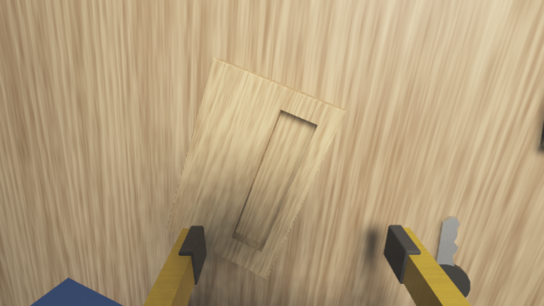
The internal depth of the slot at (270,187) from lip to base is 6 mm.
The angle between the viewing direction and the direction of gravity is 20 degrees.
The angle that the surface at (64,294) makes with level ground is 90 degrees.
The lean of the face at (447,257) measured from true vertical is 90 degrees.
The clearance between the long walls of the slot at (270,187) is 19 mm.
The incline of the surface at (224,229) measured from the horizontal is 0 degrees.
